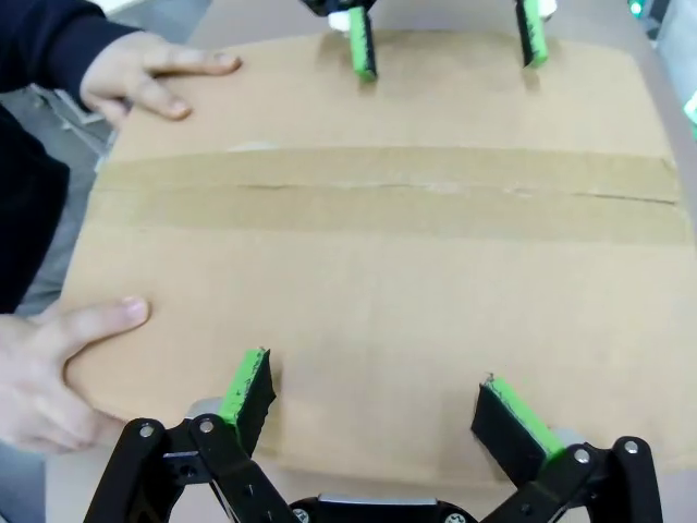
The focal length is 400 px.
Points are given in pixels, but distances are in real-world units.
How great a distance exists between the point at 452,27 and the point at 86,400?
448 mm

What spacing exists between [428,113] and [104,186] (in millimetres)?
206

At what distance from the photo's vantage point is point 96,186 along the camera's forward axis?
223 millimetres

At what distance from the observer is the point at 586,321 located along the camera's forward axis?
14.0 centimetres

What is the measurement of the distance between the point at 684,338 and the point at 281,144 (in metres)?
0.221

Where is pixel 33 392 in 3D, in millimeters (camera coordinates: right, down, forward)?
(-175, 69, 161)

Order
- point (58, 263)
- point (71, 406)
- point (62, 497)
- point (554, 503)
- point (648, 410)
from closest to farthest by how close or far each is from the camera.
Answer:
point (554, 503)
point (648, 410)
point (71, 406)
point (62, 497)
point (58, 263)

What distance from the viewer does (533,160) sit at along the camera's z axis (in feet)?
0.564

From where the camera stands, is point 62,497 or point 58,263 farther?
point 58,263

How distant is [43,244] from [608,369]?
0.630 m

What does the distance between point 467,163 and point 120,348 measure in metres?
0.195

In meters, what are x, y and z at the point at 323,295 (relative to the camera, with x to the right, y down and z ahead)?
(-0.010, 0.012, 0.166)

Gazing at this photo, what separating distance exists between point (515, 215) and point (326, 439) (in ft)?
0.406

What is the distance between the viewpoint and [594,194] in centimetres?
15.9

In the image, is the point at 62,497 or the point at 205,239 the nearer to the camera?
the point at 205,239

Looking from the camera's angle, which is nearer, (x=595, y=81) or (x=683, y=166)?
(x=595, y=81)

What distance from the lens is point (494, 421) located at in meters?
0.117

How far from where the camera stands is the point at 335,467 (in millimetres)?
138

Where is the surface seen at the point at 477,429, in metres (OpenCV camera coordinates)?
(0.047, 0.059, 0.130)

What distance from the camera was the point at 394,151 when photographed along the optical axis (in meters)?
0.187

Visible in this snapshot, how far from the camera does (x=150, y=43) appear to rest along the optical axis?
24.3 cm

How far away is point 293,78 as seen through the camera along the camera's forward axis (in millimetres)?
220

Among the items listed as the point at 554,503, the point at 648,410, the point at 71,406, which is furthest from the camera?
the point at 71,406
